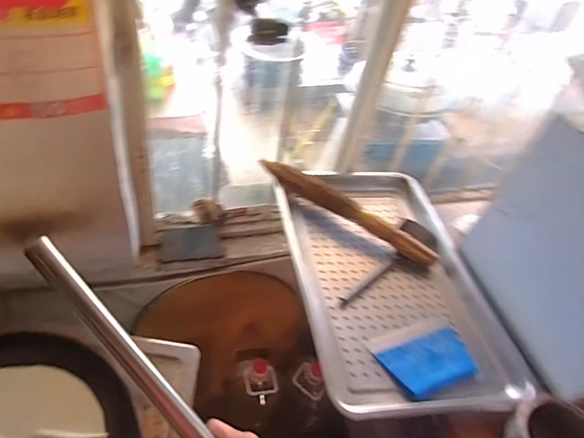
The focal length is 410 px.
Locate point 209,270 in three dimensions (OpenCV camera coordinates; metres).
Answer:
(-0.247, 0.142, 1.200)

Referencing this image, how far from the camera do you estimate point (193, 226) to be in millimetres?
1224

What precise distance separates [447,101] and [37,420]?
156.6 cm

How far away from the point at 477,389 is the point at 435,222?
0.397m

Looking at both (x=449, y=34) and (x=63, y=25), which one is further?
(x=449, y=34)

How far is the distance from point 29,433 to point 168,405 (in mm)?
418

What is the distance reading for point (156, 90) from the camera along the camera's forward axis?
1.476m

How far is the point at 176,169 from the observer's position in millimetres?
1111

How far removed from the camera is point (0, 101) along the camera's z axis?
2.111 ft

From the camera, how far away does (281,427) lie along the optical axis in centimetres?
147.9

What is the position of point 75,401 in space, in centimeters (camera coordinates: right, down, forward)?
(-41.6, 34.3, 77.9)

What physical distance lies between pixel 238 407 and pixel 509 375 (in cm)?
92.5

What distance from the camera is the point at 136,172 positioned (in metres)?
0.959

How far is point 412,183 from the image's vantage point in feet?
3.948

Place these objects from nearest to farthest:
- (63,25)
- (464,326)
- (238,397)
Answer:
(63,25) < (464,326) < (238,397)

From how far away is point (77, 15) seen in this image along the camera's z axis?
1.901ft

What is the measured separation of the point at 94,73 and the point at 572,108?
0.883 meters

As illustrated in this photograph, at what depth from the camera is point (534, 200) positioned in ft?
3.297

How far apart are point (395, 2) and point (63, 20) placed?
0.690m

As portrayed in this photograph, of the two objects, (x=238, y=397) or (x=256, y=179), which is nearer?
(x=256, y=179)

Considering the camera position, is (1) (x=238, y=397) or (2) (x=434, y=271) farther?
(1) (x=238, y=397)

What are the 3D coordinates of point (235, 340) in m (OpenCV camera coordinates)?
(-0.212, 0.420, 1.511)

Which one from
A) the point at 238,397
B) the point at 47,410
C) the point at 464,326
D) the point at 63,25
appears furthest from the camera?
the point at 238,397
